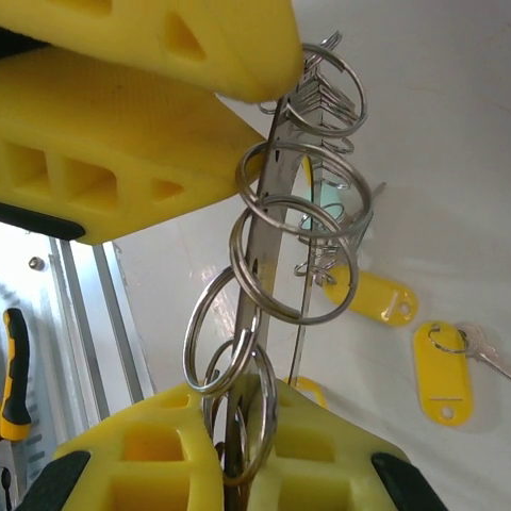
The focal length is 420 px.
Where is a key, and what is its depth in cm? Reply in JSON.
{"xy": [478, 350], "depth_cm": 19.8}
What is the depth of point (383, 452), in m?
0.063
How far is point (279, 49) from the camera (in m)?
0.055
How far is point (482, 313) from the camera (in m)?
0.201
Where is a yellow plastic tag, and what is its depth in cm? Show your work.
Position in the image: (443, 377)
Endpoints: (434, 322), (450, 425)
Size in pixels = sqrt((450 - 434)^2 + (425 - 322)^2) = 104 px
Physical size: about 4.8 cm
Depth = focal length * physical size / size in pixels = 420 * 4.8 / 104 = 19.4 cm
